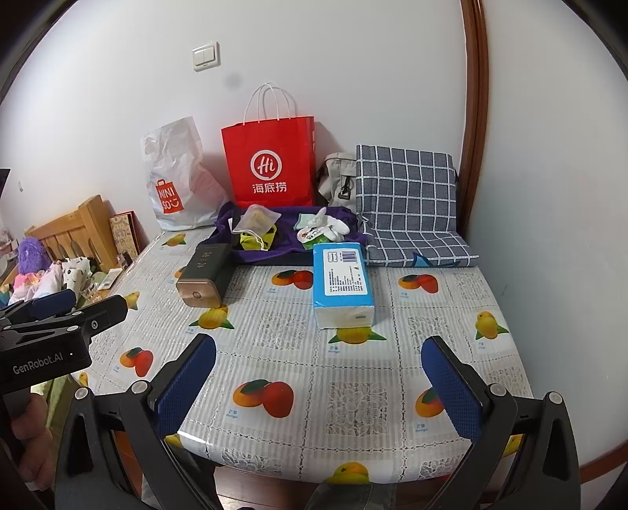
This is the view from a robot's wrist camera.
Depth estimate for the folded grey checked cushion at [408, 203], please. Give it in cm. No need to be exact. 56 centimeters
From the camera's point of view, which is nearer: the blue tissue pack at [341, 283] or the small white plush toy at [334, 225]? The blue tissue pack
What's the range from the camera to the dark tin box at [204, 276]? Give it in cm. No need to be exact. 39 centimeters
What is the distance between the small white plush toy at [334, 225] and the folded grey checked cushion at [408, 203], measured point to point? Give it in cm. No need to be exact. 20 centimeters
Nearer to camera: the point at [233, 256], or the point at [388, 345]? The point at [388, 345]
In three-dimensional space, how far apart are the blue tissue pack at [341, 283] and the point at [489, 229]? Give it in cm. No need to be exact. 53 centimeters
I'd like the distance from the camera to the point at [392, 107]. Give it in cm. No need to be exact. 57 centimeters
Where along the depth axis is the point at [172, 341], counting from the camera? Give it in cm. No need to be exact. 35 centimeters
